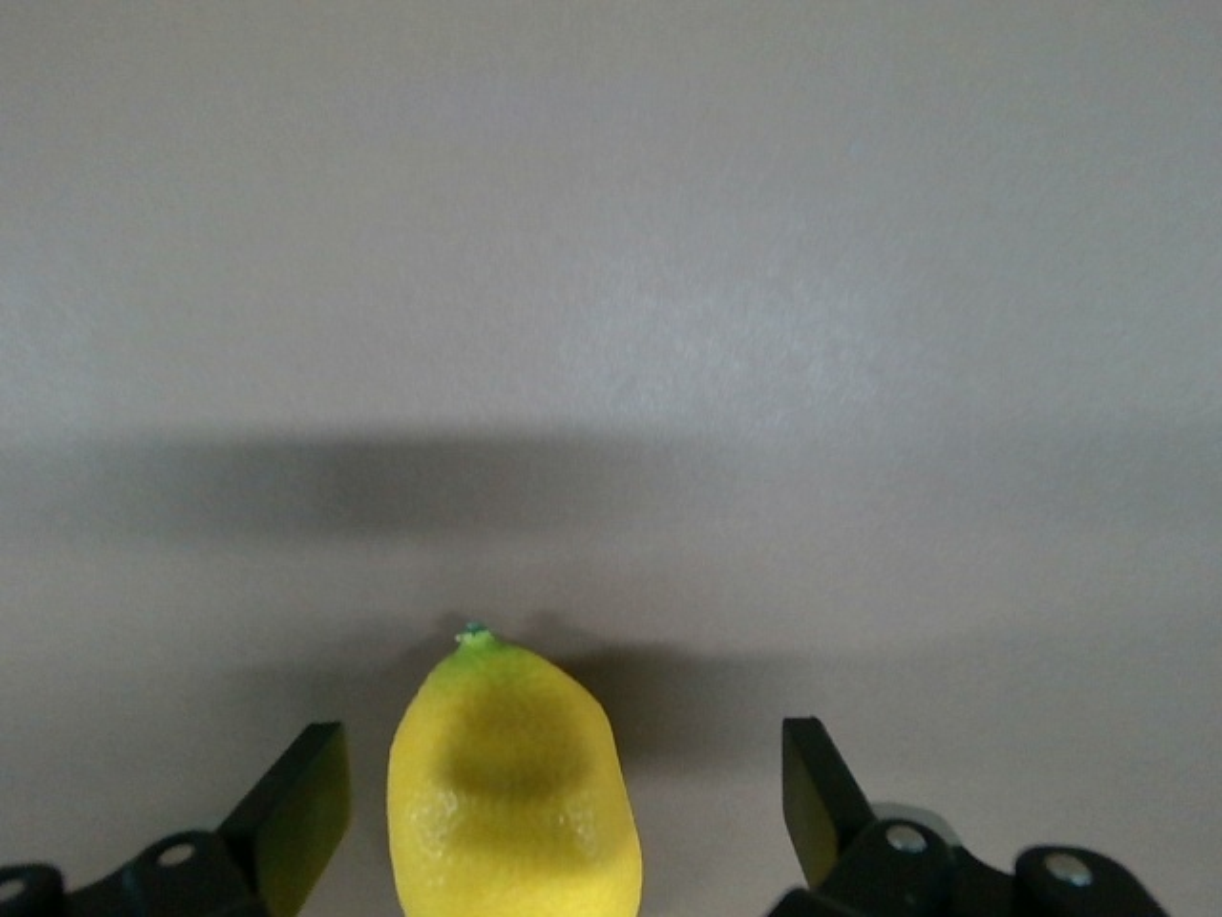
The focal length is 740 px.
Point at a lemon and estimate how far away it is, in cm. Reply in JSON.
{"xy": [506, 797], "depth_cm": 16.3}
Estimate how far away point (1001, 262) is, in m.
0.214
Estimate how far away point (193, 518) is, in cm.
21.1
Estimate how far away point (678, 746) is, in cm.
22.1
